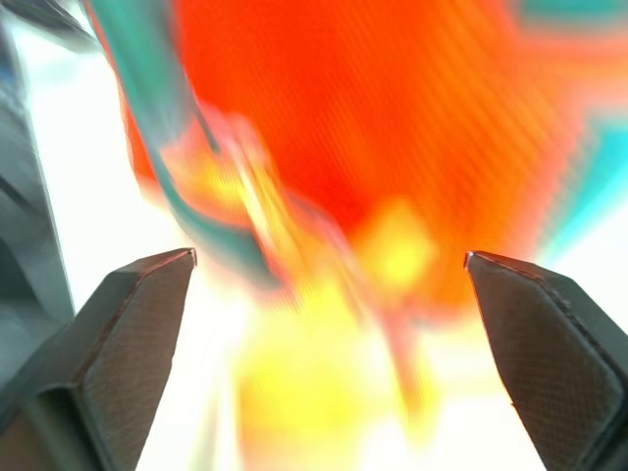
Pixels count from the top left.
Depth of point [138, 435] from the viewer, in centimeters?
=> 7.3 centimeters
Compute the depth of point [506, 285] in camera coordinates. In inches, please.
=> 3.4 inches
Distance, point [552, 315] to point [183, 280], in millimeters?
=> 81 millimeters
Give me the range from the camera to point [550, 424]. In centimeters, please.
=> 6.9 centimeters
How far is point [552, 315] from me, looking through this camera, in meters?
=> 0.069 meters
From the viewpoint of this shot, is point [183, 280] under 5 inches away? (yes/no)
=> Yes
